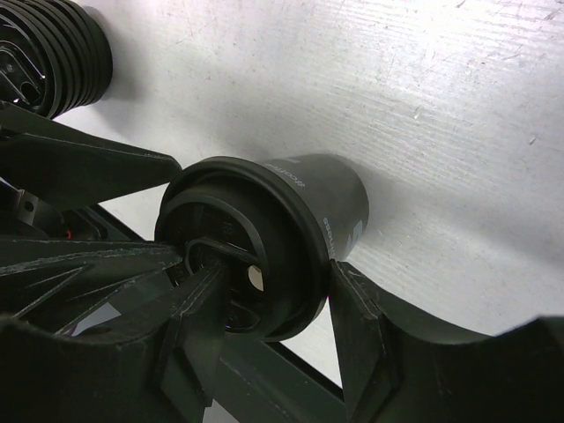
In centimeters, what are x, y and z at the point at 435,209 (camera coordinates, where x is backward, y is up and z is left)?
(-19.4, 0.1, -8.7)

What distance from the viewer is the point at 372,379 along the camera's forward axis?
0.09 m

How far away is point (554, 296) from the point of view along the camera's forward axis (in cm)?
17.3

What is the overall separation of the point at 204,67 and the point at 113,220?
0.796 ft

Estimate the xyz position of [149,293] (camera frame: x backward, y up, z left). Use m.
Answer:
(-0.410, -0.098, 0.155)

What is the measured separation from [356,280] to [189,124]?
0.721 feet

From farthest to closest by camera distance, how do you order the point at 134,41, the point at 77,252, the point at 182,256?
1. the point at 134,41
2. the point at 182,256
3. the point at 77,252

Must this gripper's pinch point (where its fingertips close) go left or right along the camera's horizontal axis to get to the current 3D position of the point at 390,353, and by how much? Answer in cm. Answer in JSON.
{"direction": "right", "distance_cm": 2.6}

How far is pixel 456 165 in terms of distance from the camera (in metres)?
0.18

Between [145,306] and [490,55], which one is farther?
[490,55]

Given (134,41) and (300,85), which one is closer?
(300,85)

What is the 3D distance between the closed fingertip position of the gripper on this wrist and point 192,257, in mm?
37

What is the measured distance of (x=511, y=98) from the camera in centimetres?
16.0

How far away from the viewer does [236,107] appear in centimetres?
25.3

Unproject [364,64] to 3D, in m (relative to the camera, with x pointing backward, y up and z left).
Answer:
(-0.193, 0.081, -0.047)

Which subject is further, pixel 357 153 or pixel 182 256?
pixel 357 153

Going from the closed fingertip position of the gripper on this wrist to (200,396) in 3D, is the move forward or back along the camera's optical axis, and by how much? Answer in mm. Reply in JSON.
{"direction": "back", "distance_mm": 46}

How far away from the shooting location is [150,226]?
36.6cm

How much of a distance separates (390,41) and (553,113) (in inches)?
3.28

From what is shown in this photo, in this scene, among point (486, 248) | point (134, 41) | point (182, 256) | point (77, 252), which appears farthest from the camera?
point (134, 41)

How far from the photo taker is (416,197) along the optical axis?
198 millimetres

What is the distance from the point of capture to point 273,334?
0.15 metres

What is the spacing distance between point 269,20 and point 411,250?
0.17m

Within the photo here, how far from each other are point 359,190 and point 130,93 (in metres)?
0.24

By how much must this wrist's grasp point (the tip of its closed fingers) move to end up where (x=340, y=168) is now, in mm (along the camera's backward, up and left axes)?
(-55, 43, -38)

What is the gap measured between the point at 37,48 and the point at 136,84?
3.06 inches

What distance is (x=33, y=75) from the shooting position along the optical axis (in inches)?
10.36
